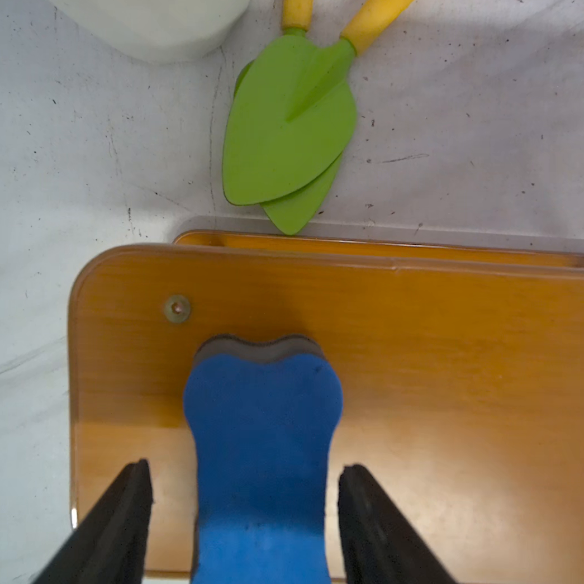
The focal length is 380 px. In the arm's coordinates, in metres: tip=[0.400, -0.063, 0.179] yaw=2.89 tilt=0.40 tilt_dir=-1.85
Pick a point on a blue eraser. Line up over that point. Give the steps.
Blue eraser: at (262, 435)
Where the gripper would land: (249, 485)
Error right in the picture ≈ 0.002 m
Error up in the picture ≈ 0.015 m
Picture right, in the arm's axes = (cos(yaw), sin(yaw)) = (cos(2.89), sin(2.89)) = (-0.969, 0.249)
Picture up, in the arm's axes = (-sin(yaw), cos(yaw)) = (-0.249, -0.969)
Move = error right * picture right + error up * picture up = 0.002 * (-0.969, 0.249) + 0.015 * (-0.249, -0.969) = (-0.006, -0.014) m
Target = tip + move = (0.400, -0.063) + (-0.006, -0.014) = (0.394, -0.077) m
Length of the move = sqrt((-0.006)^2 + (-0.014)^2) = 0.015 m
Lined up already (within 0.02 m)? 0.015 < 0.02, so yes
